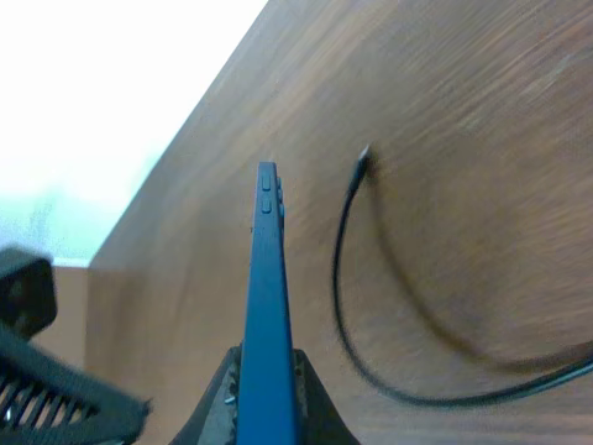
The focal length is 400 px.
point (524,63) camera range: 193 mm
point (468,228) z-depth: 203 mm
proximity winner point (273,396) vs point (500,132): point (273,396)
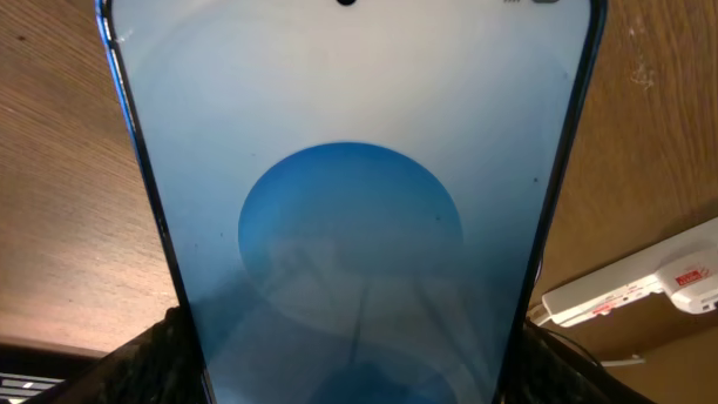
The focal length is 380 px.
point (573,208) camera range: 297 mm
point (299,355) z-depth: 88 mm
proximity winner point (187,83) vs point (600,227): point (187,83)
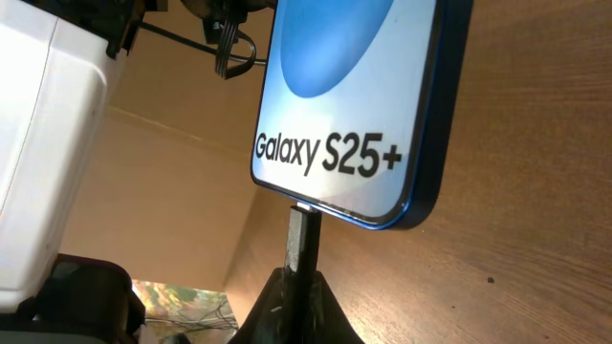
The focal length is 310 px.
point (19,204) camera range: 179 mm
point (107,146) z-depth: 699 mm
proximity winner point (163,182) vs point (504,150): point (504,150)
